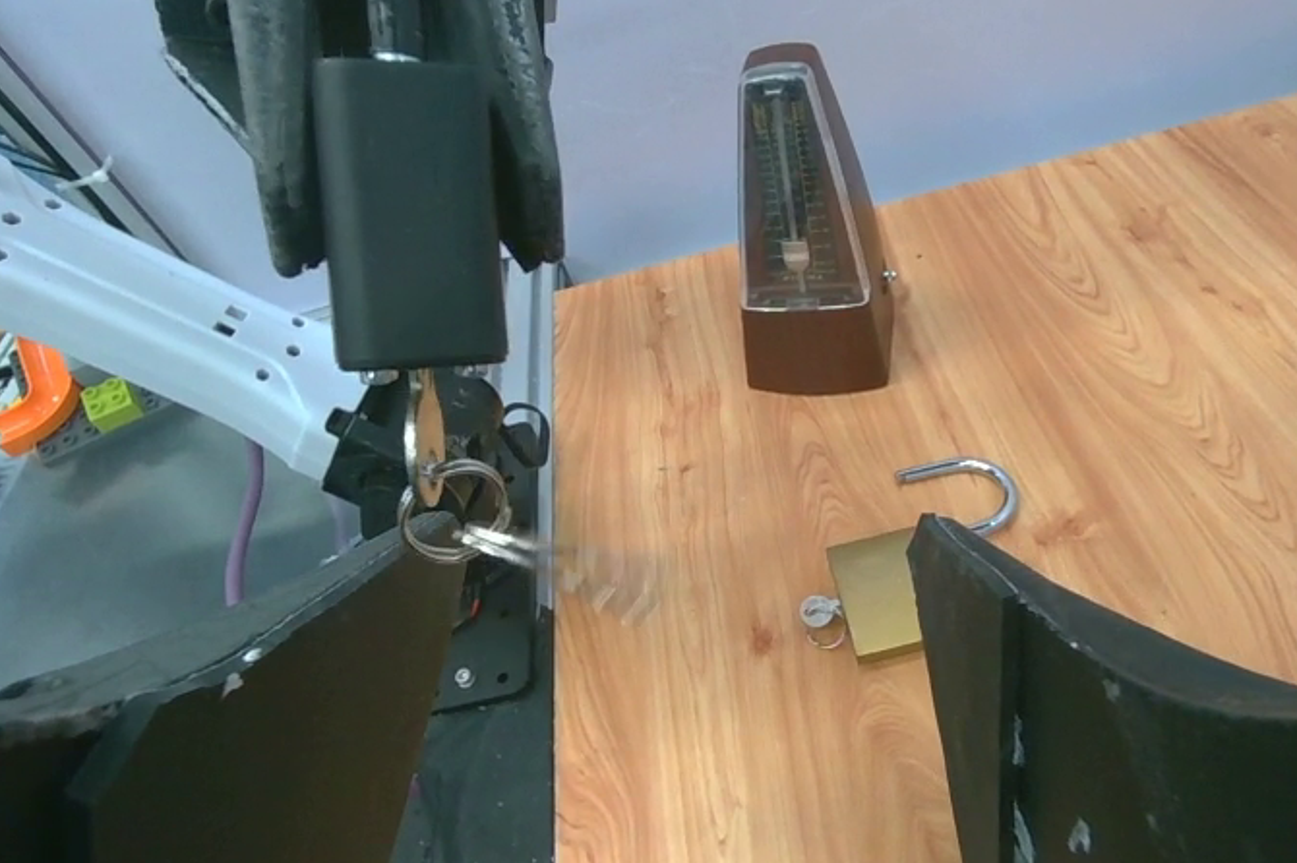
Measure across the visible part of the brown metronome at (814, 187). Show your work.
Actual span ≈ 20.5 cm
Edge pixels: (811, 44), (820, 393)
Span in the image = √((820 − 811)² + (393 − 44)²) = 349 px
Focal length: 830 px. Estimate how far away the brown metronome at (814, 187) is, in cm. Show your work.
Depth = focal length × actual span / span in the image = 830 × 20.5 / 349 = 48.8 cm
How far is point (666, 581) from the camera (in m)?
0.476
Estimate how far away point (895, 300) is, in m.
0.582
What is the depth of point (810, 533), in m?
0.475
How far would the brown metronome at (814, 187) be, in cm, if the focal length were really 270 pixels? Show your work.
Depth = focal length × actual span / span in the image = 270 × 20.5 / 349 = 15.9 cm
